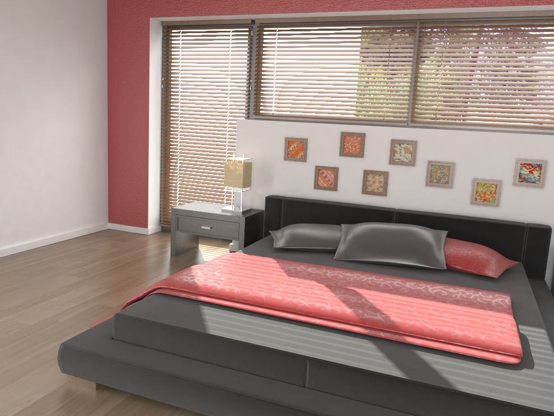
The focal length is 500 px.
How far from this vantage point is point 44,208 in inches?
173

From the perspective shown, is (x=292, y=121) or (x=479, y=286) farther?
(x=292, y=121)

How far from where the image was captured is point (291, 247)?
11.2ft

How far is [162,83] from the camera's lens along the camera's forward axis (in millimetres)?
4963

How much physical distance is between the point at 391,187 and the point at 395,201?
121 mm

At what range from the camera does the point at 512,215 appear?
3.69m

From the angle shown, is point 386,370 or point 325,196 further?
point 325,196

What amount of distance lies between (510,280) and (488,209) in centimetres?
83

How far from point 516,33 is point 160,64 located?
3192 millimetres

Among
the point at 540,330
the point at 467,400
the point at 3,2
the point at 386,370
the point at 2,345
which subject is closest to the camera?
the point at 467,400

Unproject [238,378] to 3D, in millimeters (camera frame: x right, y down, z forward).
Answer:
(-152, 675, 1966)

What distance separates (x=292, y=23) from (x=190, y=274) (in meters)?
2.70

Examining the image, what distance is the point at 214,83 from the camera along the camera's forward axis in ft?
15.7

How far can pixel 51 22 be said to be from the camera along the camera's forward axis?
4233 mm

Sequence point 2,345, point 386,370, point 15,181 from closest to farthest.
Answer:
point 386,370
point 2,345
point 15,181

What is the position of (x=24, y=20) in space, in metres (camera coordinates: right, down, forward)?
(-2.04, -1.51, 3.98)

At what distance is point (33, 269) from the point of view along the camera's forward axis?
3747 mm

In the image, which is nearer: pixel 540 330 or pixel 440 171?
pixel 540 330

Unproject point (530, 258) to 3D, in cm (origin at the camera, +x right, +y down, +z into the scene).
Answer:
(179, 36, 351)

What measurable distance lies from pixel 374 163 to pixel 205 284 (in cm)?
201

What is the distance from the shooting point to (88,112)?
476 cm

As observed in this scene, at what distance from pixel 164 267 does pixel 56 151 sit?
1.54 metres

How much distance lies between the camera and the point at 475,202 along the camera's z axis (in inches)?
148
